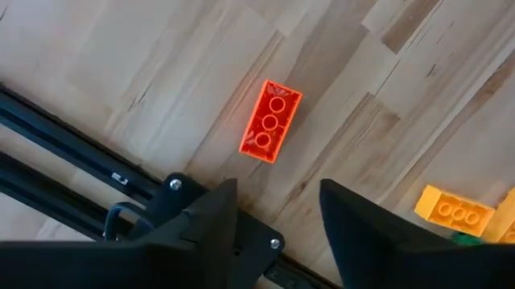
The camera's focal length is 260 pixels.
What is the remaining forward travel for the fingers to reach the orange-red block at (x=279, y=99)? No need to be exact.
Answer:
about 12 centimeters
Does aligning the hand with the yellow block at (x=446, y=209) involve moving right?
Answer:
yep
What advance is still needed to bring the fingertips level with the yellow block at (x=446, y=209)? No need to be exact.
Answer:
about 12 centimeters
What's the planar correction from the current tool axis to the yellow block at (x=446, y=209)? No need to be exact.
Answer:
right 17 centimeters, then down 9 centimeters
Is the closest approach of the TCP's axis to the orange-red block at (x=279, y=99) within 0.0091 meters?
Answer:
nope
